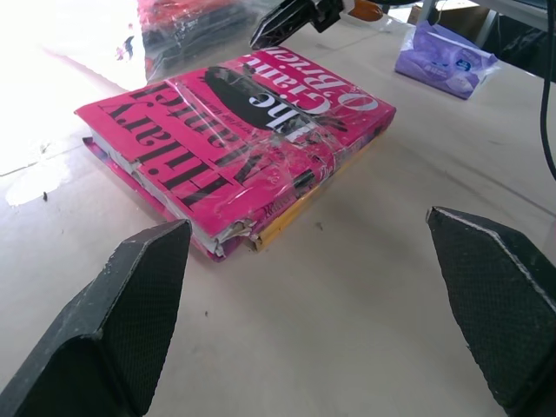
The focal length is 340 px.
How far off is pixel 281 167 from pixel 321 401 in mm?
143

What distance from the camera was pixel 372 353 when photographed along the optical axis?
0.667ft

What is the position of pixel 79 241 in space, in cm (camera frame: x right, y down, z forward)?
(-13.2, 2.0, 22.4)

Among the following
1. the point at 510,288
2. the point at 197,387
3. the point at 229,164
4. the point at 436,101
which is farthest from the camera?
the point at 436,101

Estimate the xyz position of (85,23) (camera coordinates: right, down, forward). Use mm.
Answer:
(-205, -197, 355)

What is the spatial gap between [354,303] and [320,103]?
16.7 cm

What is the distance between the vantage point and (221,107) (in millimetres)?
265

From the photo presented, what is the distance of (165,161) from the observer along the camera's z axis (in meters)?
0.219

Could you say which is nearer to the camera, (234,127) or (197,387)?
(197,387)

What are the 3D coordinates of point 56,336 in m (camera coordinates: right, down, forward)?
(-0.038, 0.021, 0.057)

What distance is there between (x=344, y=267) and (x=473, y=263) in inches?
6.52

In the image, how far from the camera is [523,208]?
32.0 cm

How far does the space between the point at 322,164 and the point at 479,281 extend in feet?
0.572

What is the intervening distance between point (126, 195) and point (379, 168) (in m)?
0.224

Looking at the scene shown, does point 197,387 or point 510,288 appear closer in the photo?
point 510,288

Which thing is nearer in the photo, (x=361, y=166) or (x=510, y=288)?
(x=510, y=288)

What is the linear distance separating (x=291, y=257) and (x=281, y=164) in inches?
2.57

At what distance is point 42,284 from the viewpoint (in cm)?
19.9

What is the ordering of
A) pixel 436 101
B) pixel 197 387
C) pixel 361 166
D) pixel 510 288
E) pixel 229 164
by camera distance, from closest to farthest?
pixel 510 288 → pixel 197 387 → pixel 229 164 → pixel 361 166 → pixel 436 101

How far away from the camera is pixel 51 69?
36.0cm

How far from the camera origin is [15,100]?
315mm

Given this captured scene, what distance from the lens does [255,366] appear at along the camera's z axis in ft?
0.615

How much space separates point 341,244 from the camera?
0.850 ft
